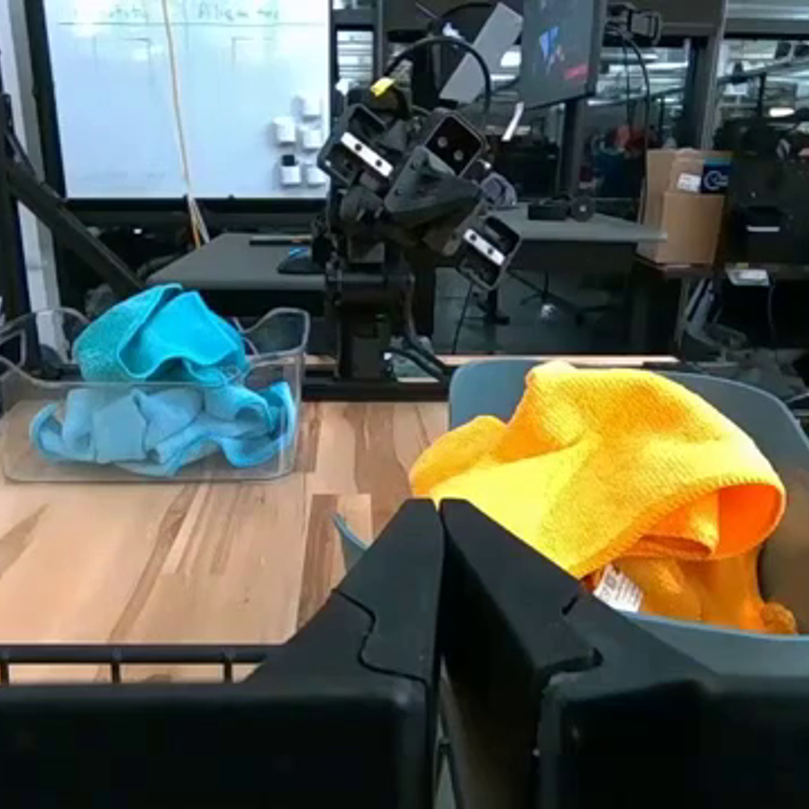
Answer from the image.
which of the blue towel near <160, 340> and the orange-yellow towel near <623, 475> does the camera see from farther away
the blue towel
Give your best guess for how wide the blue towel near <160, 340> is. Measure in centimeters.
12.0 centimeters
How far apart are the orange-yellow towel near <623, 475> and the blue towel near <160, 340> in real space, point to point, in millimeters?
385 millimeters
